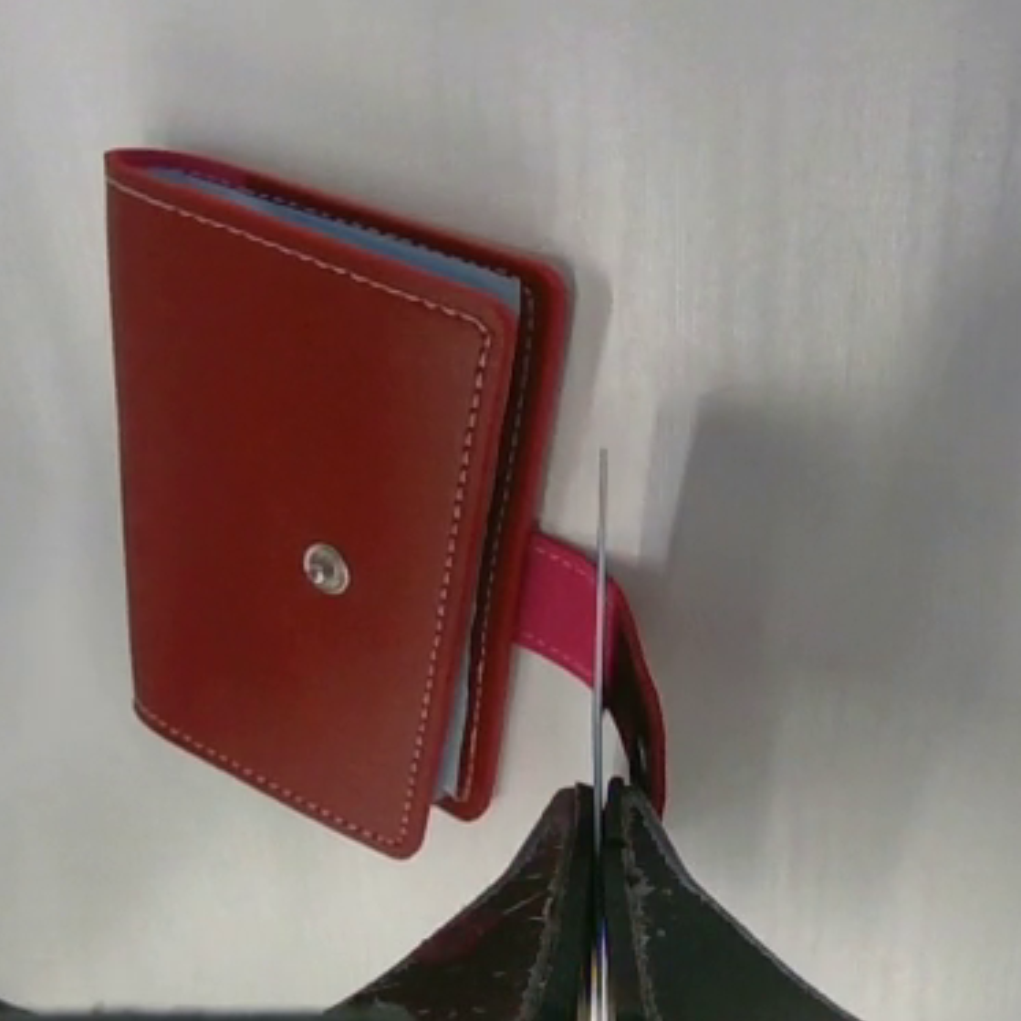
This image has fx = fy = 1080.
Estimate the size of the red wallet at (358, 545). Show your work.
Actual size ≈ 11.2 cm
Edge pixels: (340, 200), (375, 847)
Apparent size = √((375 − 340)² + (847 − 200)²) = 648 px
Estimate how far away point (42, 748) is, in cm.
26.7
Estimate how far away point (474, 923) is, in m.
0.094
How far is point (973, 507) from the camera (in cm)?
14.4
